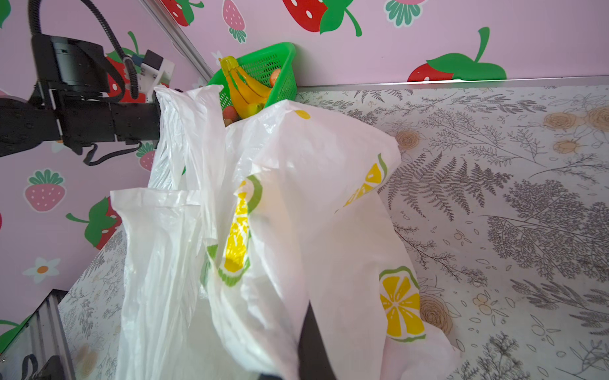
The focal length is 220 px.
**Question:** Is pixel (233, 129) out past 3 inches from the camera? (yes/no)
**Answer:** yes

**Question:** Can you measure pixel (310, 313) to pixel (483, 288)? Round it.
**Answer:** 10 inches

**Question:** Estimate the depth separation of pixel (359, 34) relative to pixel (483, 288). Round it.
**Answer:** 7 inches

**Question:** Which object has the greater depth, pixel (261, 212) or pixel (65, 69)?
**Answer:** pixel (65, 69)

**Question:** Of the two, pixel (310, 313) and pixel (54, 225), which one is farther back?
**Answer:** pixel (54, 225)

